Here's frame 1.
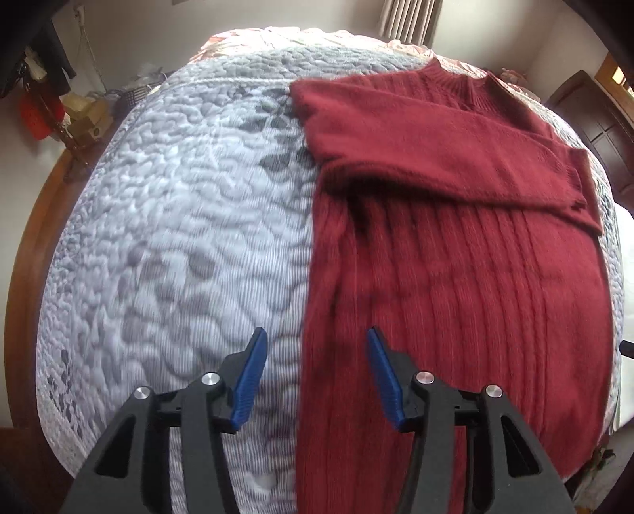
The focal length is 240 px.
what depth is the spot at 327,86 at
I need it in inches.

8.6 in.

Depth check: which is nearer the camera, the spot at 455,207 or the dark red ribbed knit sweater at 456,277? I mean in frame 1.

The dark red ribbed knit sweater at 456,277.

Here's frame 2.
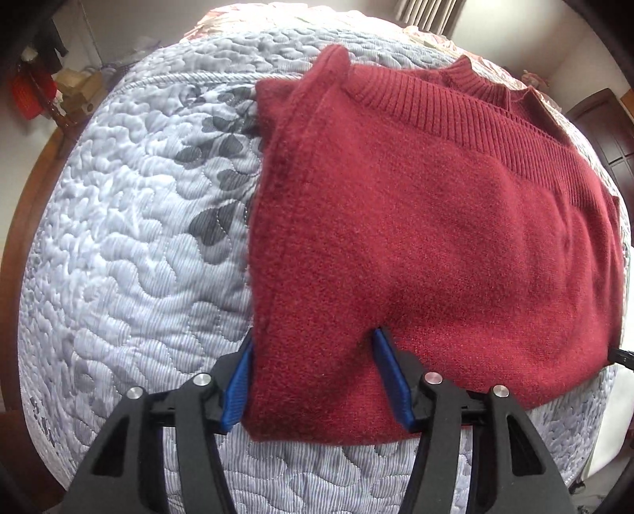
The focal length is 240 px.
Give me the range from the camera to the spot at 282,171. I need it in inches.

4.2 in.

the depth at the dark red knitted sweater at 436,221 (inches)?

5.1 in.

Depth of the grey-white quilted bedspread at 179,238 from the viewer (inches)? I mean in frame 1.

5.8 in.

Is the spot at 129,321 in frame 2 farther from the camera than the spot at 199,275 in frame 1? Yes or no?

No.

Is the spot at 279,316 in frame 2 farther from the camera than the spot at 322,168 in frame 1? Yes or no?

No.

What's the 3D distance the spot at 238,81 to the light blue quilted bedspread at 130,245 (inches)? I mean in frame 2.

6.6 in.

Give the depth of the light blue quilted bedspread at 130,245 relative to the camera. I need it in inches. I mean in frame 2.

4.6 in.

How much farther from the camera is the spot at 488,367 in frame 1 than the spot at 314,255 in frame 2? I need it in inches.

1.1 in.

